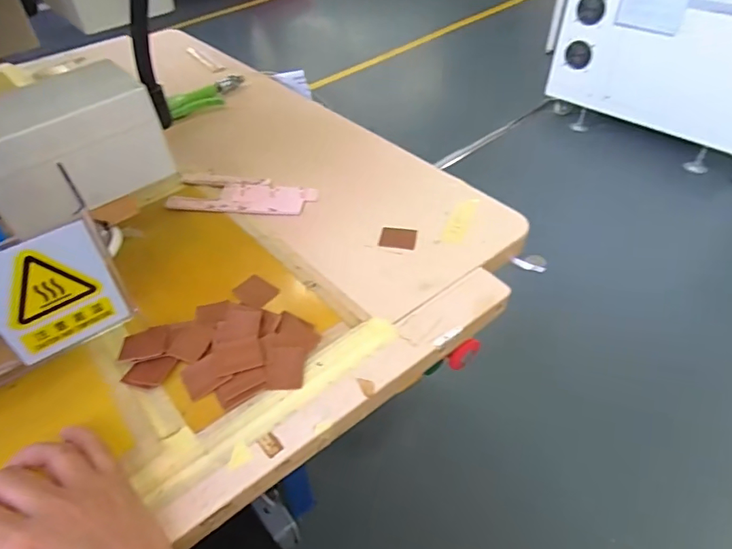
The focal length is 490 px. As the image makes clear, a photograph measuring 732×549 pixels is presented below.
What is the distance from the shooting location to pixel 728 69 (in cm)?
177.7

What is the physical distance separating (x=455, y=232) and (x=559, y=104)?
1993 mm

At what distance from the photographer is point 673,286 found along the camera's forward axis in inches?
94.13

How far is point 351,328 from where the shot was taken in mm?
454

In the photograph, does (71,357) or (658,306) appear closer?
(71,357)

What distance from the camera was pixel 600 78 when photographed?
2.054m

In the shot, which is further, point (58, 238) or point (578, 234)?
point (578, 234)

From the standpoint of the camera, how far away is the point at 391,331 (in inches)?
17.89

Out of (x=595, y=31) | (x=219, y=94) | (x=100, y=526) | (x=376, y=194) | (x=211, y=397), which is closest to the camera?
(x=100, y=526)

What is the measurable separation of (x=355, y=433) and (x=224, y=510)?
4.272 feet

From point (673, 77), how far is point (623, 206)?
60.2 cm

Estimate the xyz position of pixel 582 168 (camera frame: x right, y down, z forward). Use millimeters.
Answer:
(986, -487, 2332)

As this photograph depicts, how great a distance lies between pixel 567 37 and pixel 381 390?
208.4 centimetres

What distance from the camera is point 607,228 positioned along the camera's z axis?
7.919 feet

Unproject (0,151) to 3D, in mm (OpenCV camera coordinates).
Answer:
(-269, -90, 341)

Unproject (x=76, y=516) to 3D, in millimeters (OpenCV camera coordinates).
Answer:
(-174, 145, 283)

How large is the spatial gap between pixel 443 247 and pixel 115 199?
32.5 cm

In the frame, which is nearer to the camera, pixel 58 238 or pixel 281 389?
pixel 58 238

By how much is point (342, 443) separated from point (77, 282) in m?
1.368

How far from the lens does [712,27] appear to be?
175.9 cm

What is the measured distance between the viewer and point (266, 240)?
541 millimetres

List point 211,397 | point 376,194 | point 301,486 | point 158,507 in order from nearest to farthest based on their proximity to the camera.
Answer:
point 158,507 < point 211,397 < point 376,194 < point 301,486

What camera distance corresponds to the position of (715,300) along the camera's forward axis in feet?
7.700
